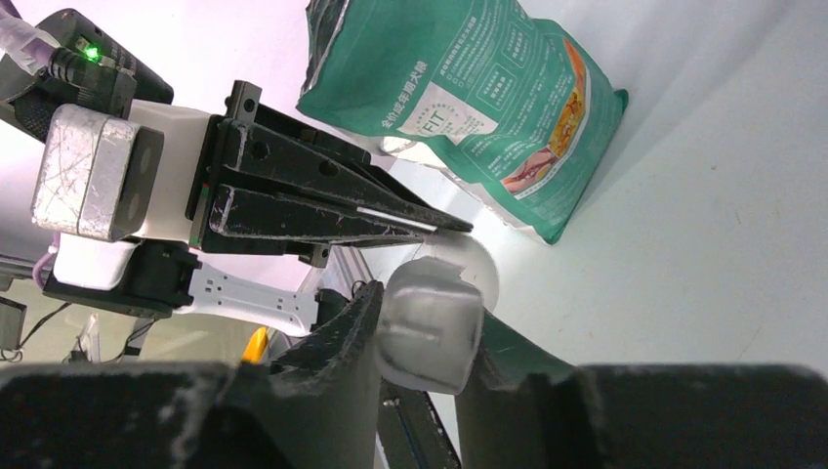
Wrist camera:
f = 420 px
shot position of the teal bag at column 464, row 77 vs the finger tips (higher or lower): Higher
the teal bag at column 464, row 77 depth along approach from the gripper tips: 232 mm
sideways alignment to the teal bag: Right: 38 mm
